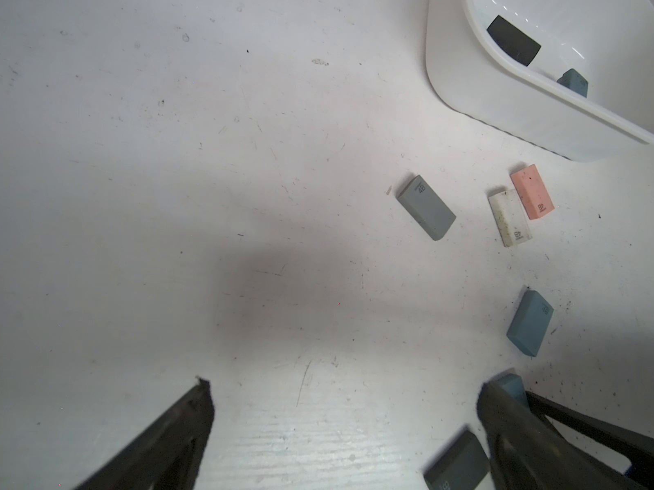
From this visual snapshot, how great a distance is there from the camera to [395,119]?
0.727 feet

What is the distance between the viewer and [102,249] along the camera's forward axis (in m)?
0.156

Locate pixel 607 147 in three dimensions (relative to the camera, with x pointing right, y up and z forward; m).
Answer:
(0.255, 0.083, 0.234)

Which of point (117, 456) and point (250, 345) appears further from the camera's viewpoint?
point (250, 345)

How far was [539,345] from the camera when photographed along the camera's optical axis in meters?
0.215

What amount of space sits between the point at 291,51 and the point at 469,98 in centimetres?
14.5

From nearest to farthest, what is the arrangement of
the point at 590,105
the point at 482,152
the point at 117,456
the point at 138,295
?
the point at 117,456 < the point at 138,295 < the point at 590,105 < the point at 482,152

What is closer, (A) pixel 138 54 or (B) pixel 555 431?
(A) pixel 138 54

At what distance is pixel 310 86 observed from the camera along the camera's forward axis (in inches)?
8.10

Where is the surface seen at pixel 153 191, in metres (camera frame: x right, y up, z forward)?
(-0.102, 0.029, 0.167)

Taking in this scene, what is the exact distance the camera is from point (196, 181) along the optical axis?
6.85 inches

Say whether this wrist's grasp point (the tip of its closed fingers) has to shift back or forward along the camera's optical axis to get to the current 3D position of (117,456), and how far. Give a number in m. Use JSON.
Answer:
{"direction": "back", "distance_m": 0.027}

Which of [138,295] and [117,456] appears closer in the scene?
[117,456]

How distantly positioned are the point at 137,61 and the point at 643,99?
44.2cm

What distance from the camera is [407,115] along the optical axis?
0.741ft

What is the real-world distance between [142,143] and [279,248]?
0.099 meters

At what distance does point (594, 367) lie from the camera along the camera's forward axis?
239 mm

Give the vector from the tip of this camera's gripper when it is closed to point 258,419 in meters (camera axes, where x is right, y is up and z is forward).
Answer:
(-0.045, -0.045, 0.066)

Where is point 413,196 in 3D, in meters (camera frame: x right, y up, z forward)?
(0.066, 0.035, 0.204)

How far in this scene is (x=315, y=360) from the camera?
0.176 meters

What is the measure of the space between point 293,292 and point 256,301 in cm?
2.3

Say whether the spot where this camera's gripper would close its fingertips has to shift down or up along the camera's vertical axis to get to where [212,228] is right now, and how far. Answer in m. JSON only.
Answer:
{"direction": "up", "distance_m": 0.058}

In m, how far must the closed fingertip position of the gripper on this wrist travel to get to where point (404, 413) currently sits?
0.117

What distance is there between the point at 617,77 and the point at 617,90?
0.043 ft

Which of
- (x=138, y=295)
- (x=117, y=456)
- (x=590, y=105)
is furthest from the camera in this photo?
(x=590, y=105)

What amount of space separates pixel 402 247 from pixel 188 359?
0.501 feet

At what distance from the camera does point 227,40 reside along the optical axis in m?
0.194
